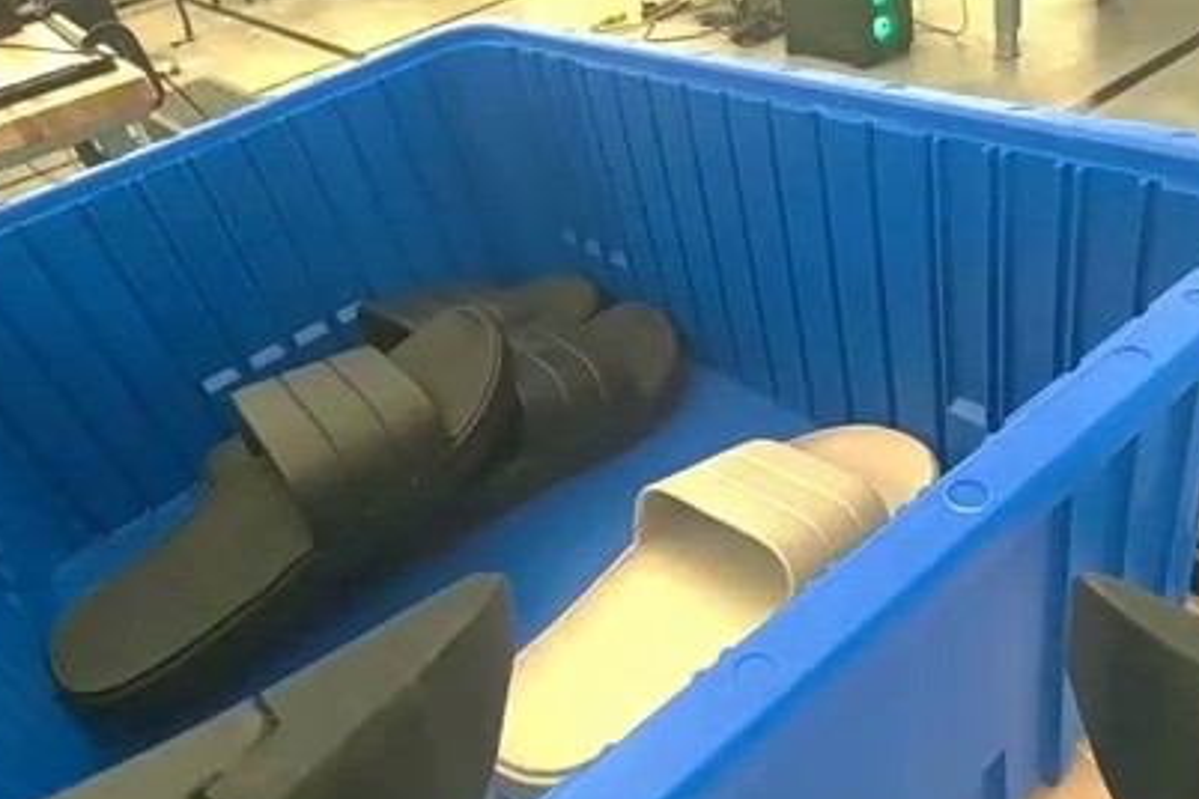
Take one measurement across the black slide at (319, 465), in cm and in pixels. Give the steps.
Physical size ≈ 27.4 cm
Edge pixels: (53, 673), (498, 327)
Size in the image = √((498 − 53)² + (673 − 327)²) = 564 px
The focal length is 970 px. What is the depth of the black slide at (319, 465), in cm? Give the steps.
Depth = focal length × physical size / size in the image = 970 × 27.4 / 564 = 47.1 cm
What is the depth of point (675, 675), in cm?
41.0
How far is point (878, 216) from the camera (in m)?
0.44
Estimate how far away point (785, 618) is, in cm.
20.0
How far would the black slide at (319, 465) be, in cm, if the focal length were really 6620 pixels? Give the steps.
Depth = focal length × physical size / size in the image = 6620 × 27.4 / 564 = 321.6 cm
